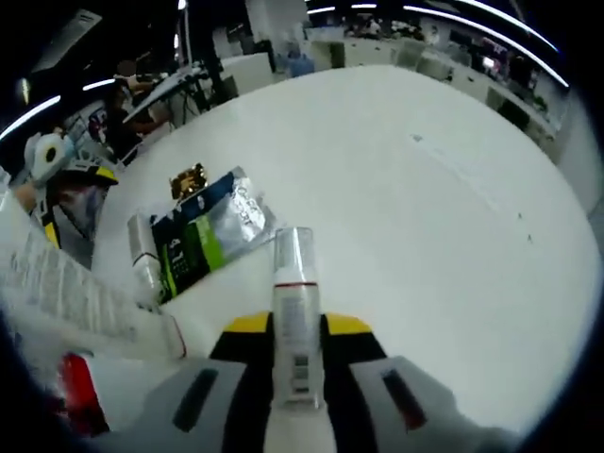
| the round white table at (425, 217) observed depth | 6.7 inches |
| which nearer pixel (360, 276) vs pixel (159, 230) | pixel (360, 276) |
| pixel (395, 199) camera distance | 7.4 inches |
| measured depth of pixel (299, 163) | 9.5 inches |
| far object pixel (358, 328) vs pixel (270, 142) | pixel (270, 142) |
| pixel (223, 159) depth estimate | 11.0 inches |
